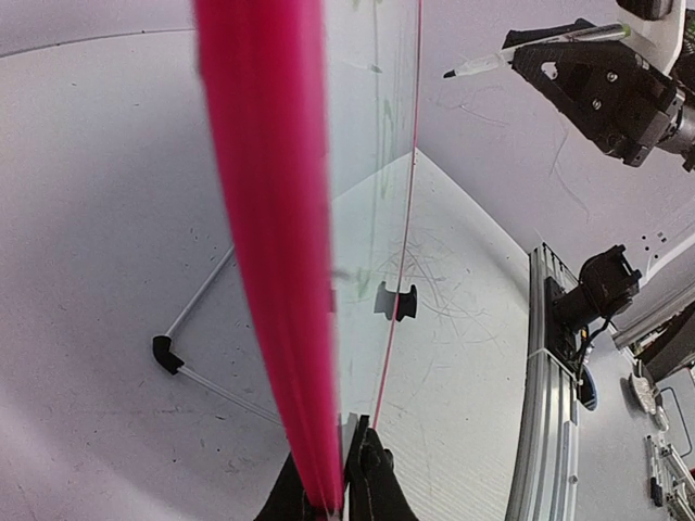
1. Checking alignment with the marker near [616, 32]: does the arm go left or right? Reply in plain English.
Right.
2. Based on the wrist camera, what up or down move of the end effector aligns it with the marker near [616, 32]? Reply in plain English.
Approximately 0.145 m up.
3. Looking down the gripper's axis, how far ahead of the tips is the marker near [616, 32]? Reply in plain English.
About 0.138 m along the axis.
